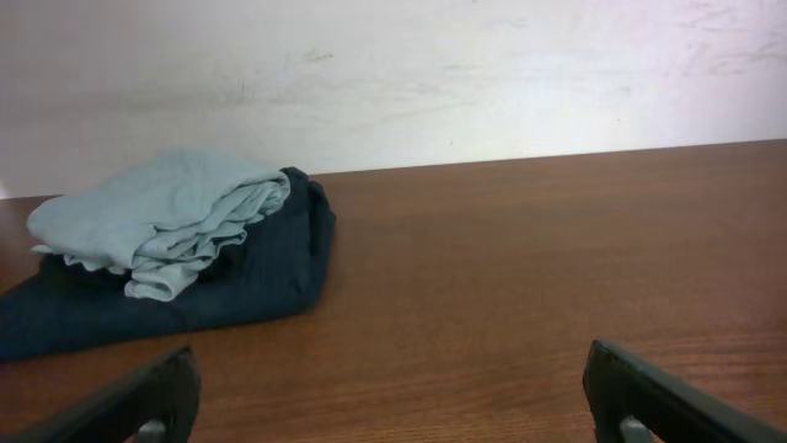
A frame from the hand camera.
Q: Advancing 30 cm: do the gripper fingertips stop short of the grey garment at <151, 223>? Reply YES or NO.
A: NO
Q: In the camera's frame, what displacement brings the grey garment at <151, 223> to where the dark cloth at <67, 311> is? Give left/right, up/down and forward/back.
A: 6.2 cm left / 7.0 cm down / 1.0 cm back
